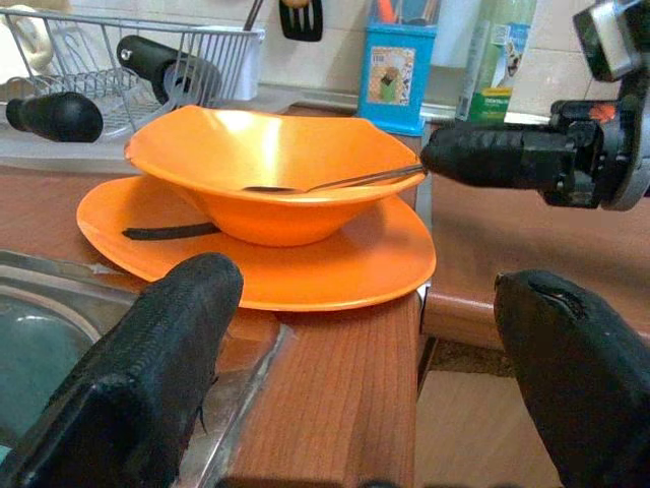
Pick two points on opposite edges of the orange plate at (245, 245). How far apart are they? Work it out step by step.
Physical span ≈ 21.0 cm
Opposite edges: (83, 232), (435, 261)
Span in the image = sqrt((435 - 83)^2 + (261 - 232)^2) = 353 px
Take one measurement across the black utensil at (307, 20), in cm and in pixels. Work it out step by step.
Physical span ≈ 7.1 cm
Opposite edges: (281, 20), (322, 20)
Span in the image = 322 - 281 = 41 px
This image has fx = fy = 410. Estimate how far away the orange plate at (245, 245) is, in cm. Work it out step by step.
Distance from the camera = focal length * physical span / span in the image = 410 * 21.0 / 353 = 24.4 cm
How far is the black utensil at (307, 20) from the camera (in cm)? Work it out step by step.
Distance from the camera = focal length * physical span / span in the image = 410 * 7.1 / 41 = 71.0 cm
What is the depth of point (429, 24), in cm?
58.7
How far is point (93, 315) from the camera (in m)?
0.204
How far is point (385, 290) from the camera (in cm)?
21.9
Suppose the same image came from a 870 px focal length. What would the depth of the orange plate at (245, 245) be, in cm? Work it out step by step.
Distance from the camera = focal length * physical span / span in the image = 870 * 21.0 / 353 = 51.8 cm
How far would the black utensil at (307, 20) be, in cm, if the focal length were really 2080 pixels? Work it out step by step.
Distance from the camera = focal length * physical span / span in the image = 2080 * 7.1 / 41 = 360.2 cm
